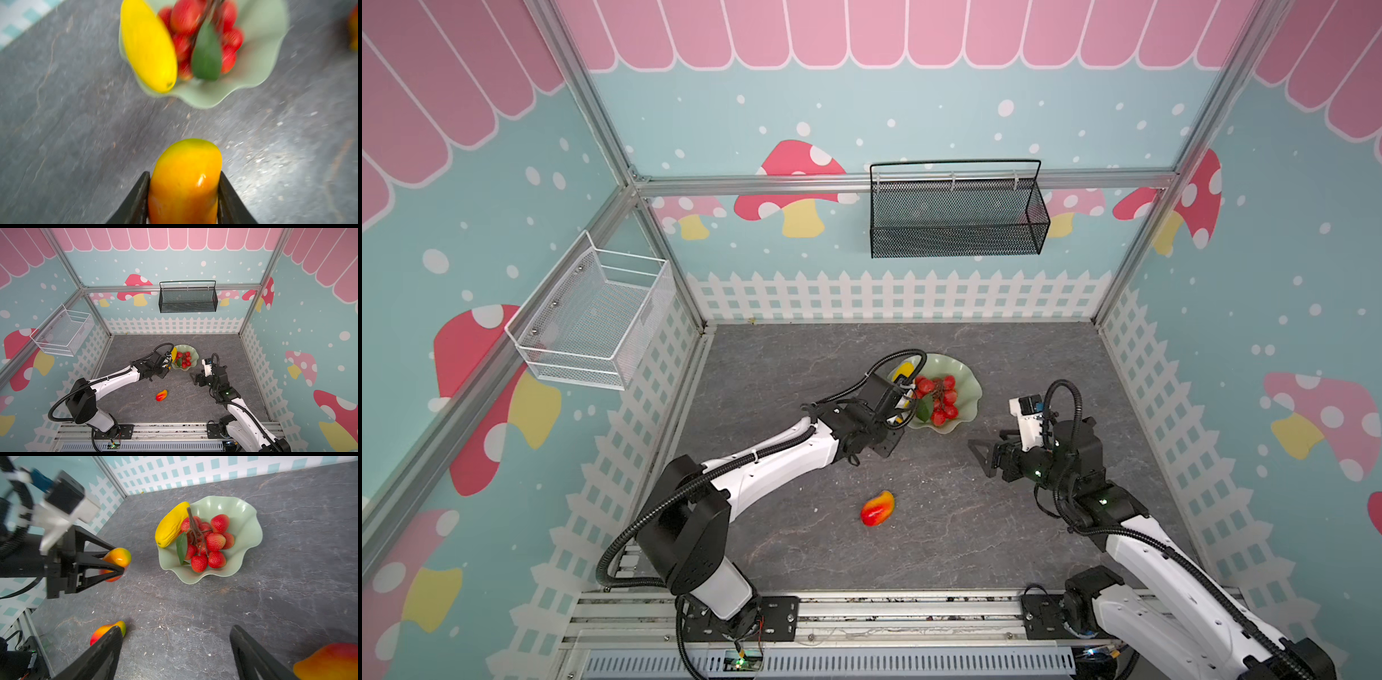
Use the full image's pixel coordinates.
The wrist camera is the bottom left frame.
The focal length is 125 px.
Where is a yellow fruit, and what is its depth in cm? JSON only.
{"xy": [172, 527], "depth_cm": 29.3}
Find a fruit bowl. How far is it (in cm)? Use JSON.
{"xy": [246, 529], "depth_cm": 26.4}
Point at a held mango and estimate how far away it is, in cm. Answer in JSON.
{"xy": [116, 559], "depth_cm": 23.5}
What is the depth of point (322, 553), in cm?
23.1
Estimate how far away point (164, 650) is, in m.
0.251
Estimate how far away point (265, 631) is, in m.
0.207
